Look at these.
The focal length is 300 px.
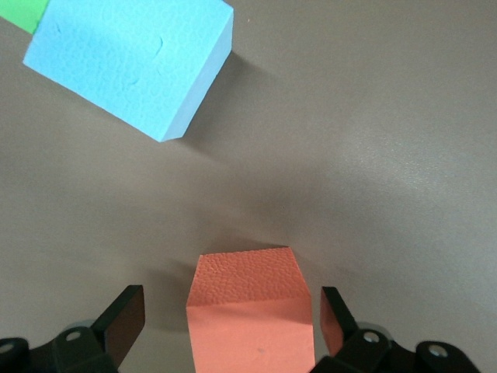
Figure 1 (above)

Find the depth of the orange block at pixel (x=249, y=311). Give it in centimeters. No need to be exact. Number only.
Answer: 14
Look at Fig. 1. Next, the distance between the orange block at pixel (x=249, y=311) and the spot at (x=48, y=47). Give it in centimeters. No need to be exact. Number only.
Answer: 14
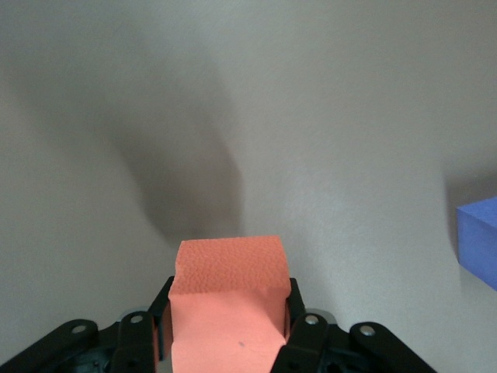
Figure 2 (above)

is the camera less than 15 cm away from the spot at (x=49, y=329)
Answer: no
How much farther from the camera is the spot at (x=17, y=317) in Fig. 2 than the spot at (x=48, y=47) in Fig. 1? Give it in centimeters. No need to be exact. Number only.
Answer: 15
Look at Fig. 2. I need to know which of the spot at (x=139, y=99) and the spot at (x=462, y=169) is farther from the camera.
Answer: spot at (x=462, y=169)
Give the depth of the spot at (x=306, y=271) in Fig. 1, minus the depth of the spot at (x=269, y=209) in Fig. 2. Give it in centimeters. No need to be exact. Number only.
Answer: -4
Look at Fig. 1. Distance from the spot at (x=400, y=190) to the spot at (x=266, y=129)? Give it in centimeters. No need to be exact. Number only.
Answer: 10
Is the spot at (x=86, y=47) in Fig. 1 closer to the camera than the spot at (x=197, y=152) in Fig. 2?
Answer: yes
